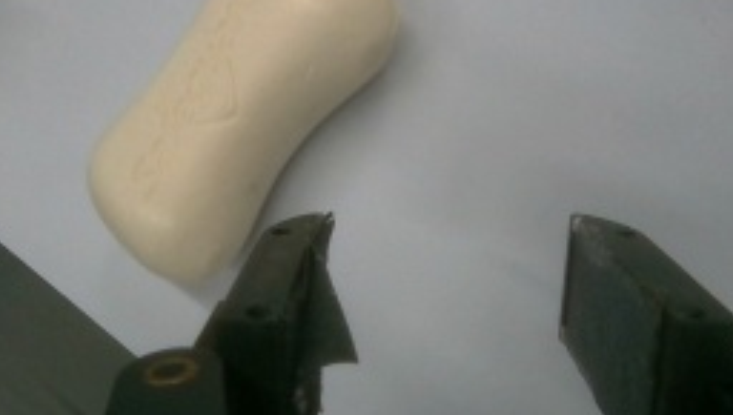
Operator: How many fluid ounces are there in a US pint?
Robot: There are 16 US fluid ounces in a US pint.
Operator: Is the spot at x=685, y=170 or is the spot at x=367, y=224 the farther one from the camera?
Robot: spot at x=367, y=224
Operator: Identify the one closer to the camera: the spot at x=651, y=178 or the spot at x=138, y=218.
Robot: spot at x=651, y=178
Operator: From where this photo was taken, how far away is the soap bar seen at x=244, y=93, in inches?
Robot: 6.0
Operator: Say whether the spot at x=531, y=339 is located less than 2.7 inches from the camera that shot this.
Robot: no
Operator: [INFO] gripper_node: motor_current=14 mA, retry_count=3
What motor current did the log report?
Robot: The log reported a motor current of 14 mA.
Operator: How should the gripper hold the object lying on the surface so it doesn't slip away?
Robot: Gently, around its narrow middle.
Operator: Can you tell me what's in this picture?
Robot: A cream-coloured bar of soap lies on a pale surface, with the two dark fingers of a gripper reaching in from the bottom.
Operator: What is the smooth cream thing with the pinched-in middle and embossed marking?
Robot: A bar of soap.
